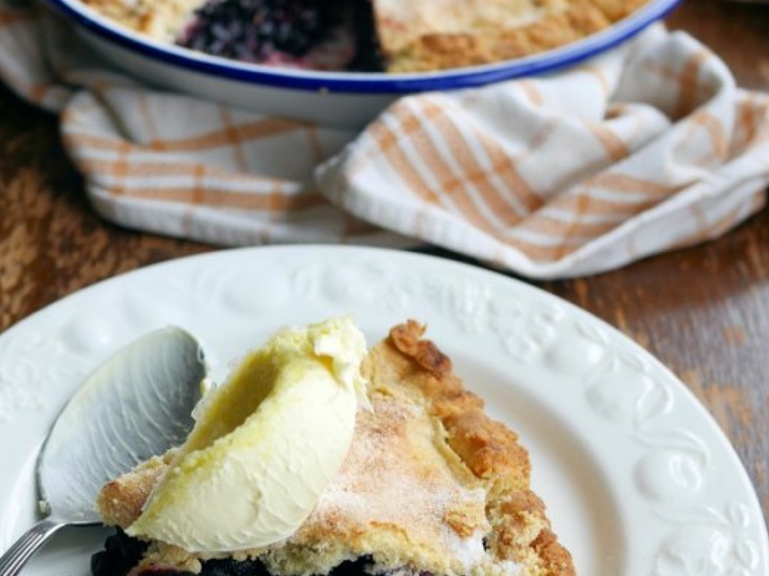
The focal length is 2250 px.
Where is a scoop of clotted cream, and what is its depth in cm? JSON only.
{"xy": [262, 444], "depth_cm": 58.1}
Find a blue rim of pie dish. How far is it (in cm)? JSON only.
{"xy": [293, 72], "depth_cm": 74.8}
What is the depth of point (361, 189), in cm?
73.6
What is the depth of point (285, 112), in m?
0.776
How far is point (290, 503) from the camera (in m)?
0.584
